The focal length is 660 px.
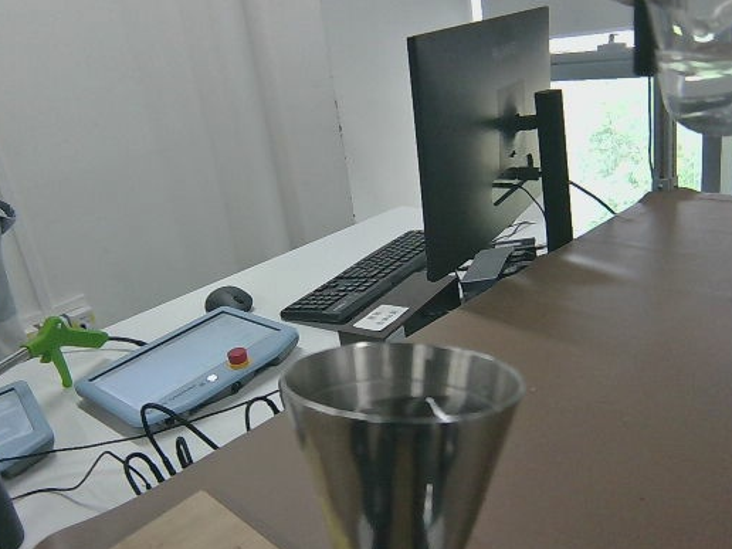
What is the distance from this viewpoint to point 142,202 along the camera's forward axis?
2.564 m

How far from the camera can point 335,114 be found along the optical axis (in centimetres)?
228.2

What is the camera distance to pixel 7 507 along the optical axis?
0.703 meters

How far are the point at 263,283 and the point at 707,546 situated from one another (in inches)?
39.60

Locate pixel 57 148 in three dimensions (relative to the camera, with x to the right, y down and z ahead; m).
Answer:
(-1.095, -0.448, 2.308)

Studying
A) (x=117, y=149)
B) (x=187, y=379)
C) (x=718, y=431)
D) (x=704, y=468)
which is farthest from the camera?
(x=117, y=149)

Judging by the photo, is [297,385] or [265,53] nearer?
[297,385]

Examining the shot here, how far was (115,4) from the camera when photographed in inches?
93.41

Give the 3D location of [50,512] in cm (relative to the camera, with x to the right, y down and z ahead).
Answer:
(-36.8, 27.8, 75.7)

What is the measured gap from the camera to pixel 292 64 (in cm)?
231.7

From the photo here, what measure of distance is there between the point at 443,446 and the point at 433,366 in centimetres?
3.6

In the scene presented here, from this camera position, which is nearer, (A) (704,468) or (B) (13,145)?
(A) (704,468)

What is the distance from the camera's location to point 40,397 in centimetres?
102.5

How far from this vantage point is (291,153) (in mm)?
2491

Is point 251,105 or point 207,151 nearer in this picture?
point 251,105

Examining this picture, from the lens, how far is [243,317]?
3.696ft

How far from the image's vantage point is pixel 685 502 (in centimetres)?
50.6

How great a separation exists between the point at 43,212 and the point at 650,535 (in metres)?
2.311

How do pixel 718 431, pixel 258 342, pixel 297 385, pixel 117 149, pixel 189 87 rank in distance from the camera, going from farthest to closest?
pixel 189 87 → pixel 117 149 → pixel 258 342 → pixel 718 431 → pixel 297 385

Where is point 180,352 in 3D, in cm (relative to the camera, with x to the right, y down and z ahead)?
(-29.8, 12.6, 105.3)

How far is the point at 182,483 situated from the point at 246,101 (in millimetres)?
2038

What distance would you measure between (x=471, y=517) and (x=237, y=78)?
2.453 meters

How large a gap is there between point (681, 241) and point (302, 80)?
162.5cm
